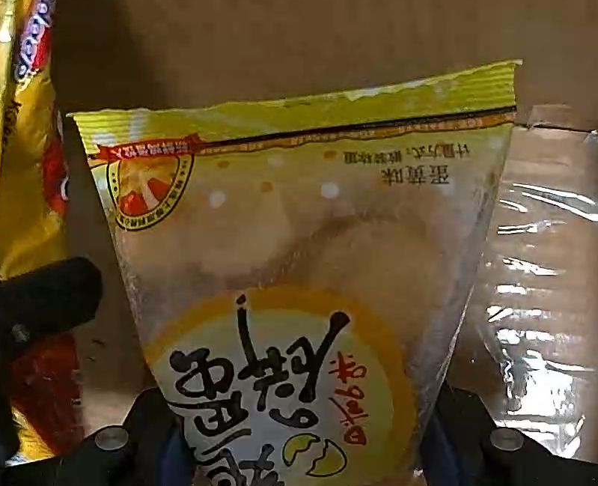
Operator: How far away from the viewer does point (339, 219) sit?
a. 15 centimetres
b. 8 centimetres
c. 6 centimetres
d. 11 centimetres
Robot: b. 8 centimetres
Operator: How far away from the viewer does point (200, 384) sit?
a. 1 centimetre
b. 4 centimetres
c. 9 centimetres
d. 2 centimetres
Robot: c. 9 centimetres
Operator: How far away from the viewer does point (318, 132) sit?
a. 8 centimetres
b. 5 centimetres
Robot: a. 8 centimetres
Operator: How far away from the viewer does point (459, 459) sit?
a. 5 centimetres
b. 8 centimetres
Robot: b. 8 centimetres
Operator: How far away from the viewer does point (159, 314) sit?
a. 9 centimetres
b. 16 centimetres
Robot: a. 9 centimetres
